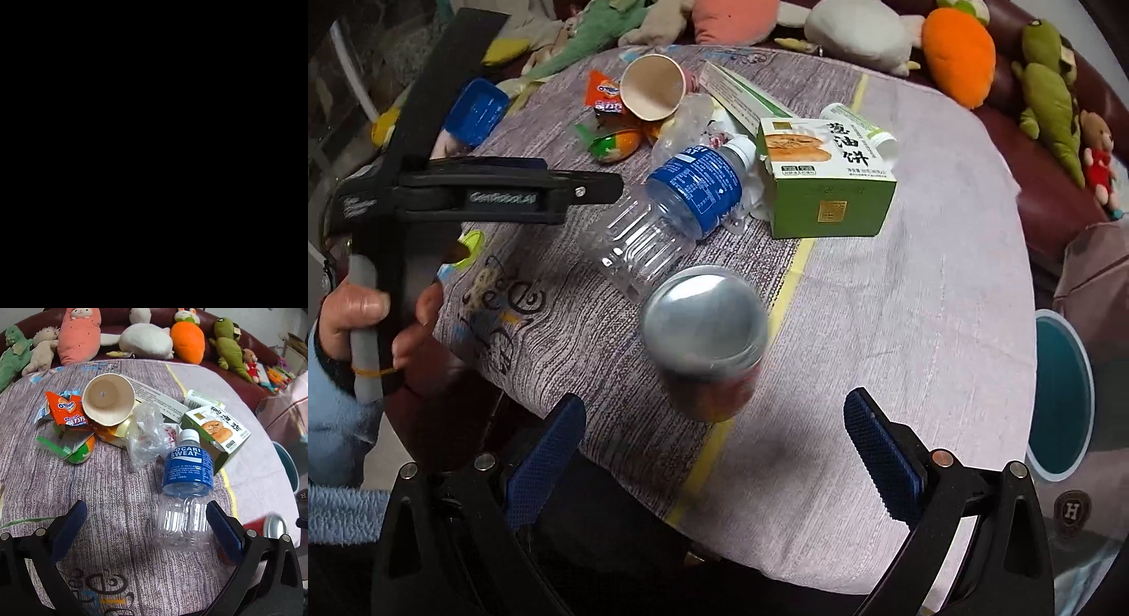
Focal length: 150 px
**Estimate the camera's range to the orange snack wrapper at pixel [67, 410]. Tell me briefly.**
It's about 15.8 cm away.

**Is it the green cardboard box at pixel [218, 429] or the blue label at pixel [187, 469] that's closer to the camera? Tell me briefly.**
the blue label

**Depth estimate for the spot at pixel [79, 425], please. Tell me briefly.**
About 17.0 cm from the camera.

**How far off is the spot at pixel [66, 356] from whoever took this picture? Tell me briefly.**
48.8 cm.

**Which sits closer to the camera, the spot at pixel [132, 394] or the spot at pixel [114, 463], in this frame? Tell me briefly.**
Pretty sure it's the spot at pixel [132, 394].

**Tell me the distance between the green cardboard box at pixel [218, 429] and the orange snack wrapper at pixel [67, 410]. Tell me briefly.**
Approximately 22.2 cm.

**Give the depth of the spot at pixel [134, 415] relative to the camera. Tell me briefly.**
The depth is 19.8 cm.

